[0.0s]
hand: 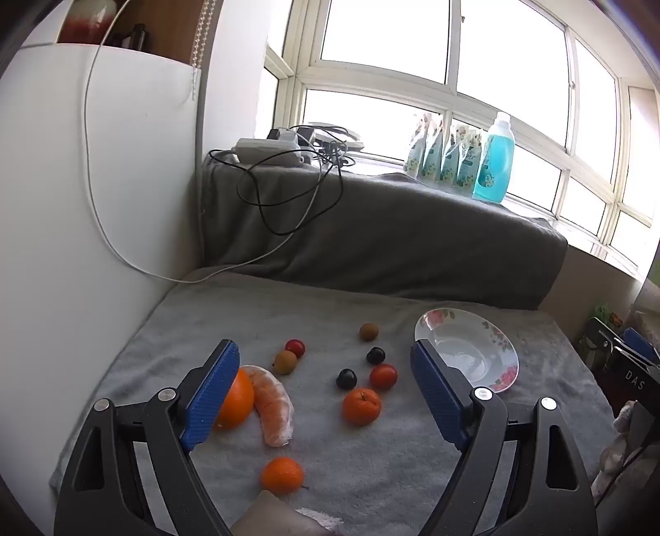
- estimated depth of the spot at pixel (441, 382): 0.079 m.
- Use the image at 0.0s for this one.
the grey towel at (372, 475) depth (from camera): 0.182 m.
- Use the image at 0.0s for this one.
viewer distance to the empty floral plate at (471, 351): 0.343 m.
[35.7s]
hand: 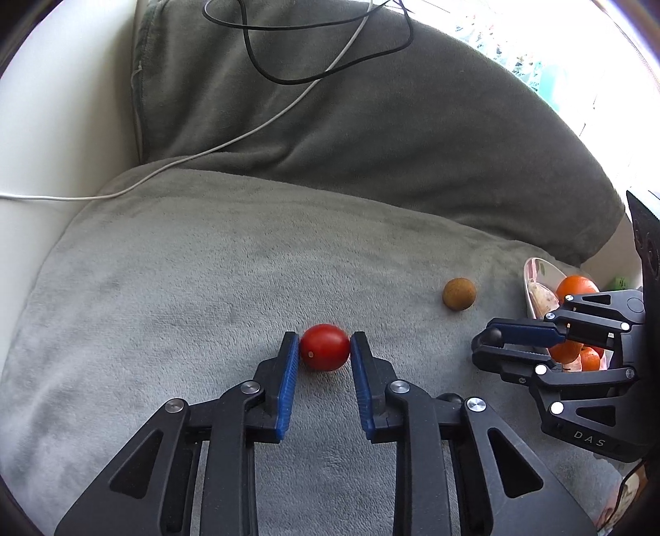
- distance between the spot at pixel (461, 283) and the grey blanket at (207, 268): 0.175 m.
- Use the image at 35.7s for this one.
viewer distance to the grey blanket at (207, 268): 0.148 m.
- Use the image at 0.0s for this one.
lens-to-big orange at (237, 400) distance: 0.202 m.
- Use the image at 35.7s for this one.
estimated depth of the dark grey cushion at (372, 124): 0.211 m.
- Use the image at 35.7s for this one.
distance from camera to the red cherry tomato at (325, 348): 0.117 m.
